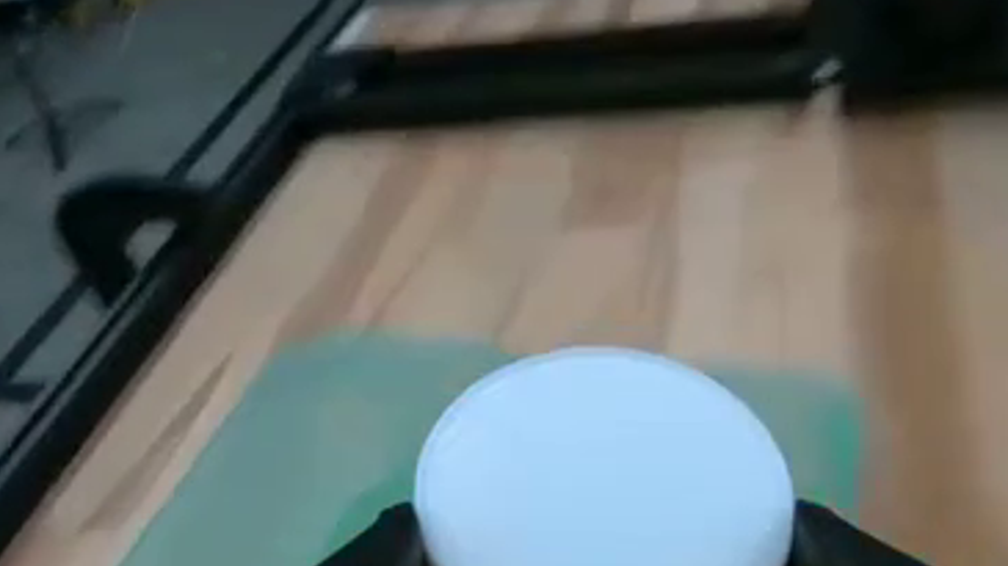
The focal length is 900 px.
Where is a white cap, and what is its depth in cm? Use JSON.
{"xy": [603, 501], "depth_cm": 10.3}
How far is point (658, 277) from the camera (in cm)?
39.6
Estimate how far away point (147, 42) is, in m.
3.303
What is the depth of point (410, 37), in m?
0.639
